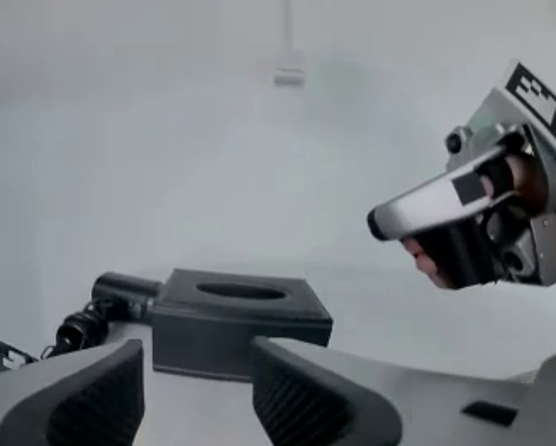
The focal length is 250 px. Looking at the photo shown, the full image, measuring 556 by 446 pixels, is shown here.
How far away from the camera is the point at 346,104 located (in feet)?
2.485

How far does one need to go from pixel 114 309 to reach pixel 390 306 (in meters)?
0.837

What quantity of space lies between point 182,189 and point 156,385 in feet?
1.975

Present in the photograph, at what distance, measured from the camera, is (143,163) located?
712 millimetres

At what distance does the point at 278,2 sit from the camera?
687 millimetres

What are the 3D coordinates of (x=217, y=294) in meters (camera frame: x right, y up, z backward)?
(-0.075, -0.094, -0.322)

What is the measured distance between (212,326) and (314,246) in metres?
0.576

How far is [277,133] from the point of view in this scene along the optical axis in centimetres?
74.7

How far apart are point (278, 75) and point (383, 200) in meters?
0.488

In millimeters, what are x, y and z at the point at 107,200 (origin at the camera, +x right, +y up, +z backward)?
(-555, 74, -713)

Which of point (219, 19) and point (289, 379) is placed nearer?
point (289, 379)

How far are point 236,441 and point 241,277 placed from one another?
8.22 inches

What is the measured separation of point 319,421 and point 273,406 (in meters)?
0.029

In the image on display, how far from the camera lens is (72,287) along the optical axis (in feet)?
2.427

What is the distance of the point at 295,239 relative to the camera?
31.34 inches

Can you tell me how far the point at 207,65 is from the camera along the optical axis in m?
0.693

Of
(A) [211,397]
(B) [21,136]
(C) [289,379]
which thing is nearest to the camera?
(C) [289,379]

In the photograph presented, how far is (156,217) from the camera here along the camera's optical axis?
0.741 m

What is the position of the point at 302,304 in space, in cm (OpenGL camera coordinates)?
(3.1, -9.4, -30.1)

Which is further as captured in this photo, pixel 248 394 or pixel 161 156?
pixel 161 156

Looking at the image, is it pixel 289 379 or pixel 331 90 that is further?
pixel 331 90

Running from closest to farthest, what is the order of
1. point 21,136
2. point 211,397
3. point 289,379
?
point 289,379, point 211,397, point 21,136

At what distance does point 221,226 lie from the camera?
767 mm
